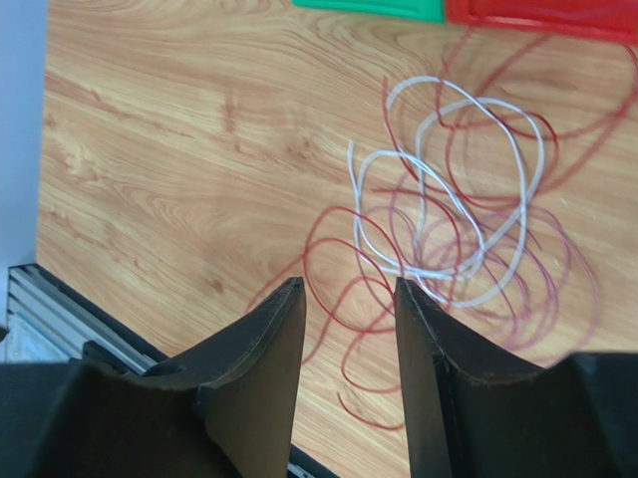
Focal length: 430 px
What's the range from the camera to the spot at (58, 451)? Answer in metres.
I'd say 0.034 metres.

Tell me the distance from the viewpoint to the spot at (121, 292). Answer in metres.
About 0.541 metres from the camera.

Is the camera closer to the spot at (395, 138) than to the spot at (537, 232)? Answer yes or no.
No.

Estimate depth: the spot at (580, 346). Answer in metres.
It's roughly 0.269 metres from the lens.

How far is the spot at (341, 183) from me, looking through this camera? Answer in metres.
The spot at (341, 183) sits about 0.351 metres away.

